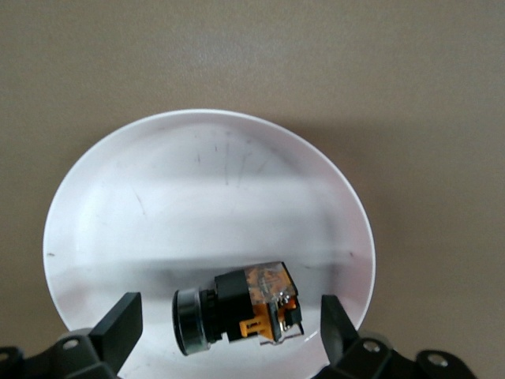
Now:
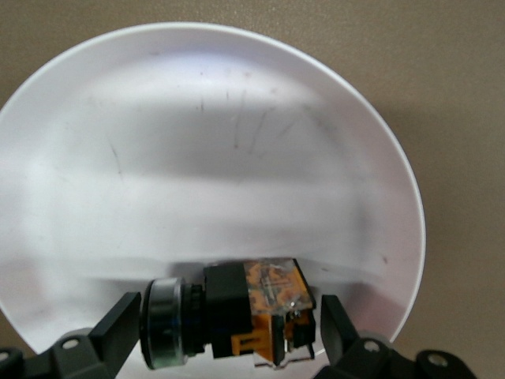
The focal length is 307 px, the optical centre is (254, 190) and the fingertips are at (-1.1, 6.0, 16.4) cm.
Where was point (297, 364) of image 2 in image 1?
[291, 339]
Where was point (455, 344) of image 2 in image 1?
[414, 314]
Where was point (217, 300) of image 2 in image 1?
[226, 298]
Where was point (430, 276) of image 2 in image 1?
[384, 264]
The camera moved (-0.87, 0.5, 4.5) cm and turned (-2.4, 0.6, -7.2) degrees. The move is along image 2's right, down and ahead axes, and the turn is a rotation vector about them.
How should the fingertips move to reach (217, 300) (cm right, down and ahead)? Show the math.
In image 1: (226, 298)
Lens distortion: small
With the camera's turn undone = (226, 298) rotated by (2.4, -0.6, 7.2) degrees = (211, 279)
Shift in y = 279 − 300 = -21 px
Pixels from centre = 279 − 190 = 89 px
Depth = (focal length × move down − pixels from centre × move ahead) / shift = (307 × 0.5 − 89 × 4.5) / (-21) = (153.5 − 400.5) / (-21) = -247 / (-21) = 11.8 cm
Right of the camera = (x − centre x) × depth / focal length = (217 − 254) × 11.8 / 307 = -1.4 cm
Down from the camera = (y − centre y) × depth / focal length = (300 − 190) × 11.8 / 307 = 4.2 cm
From the fingertips = (right, down, depth) − fingertips = (-1.4, 4.2, 11.8) − (-1.1, 6.0, 16.4) = (-0.3, -1.8, -4.6) cm
Is that point where the fingertips would close? no
